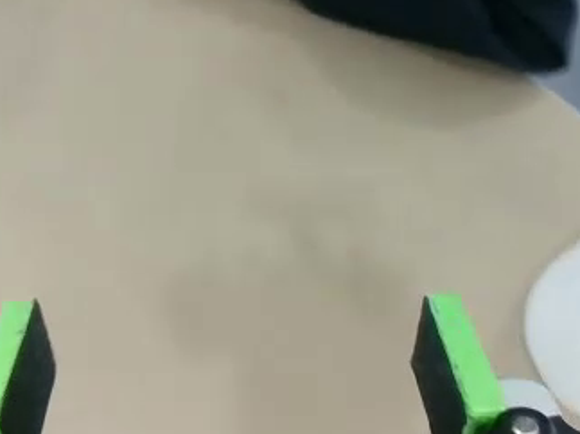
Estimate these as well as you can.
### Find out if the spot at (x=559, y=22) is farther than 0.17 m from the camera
yep

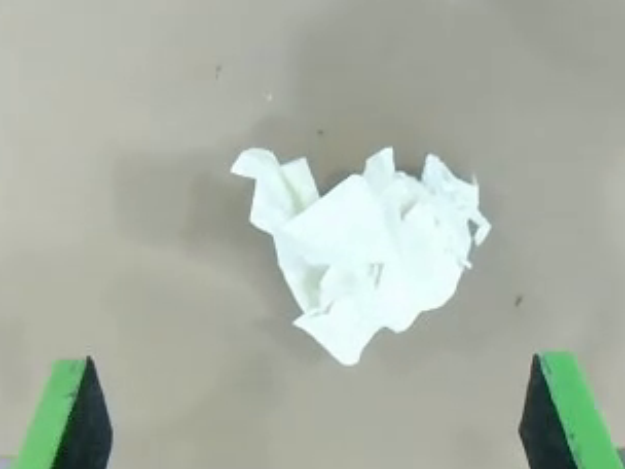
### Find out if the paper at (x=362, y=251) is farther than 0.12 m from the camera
yep

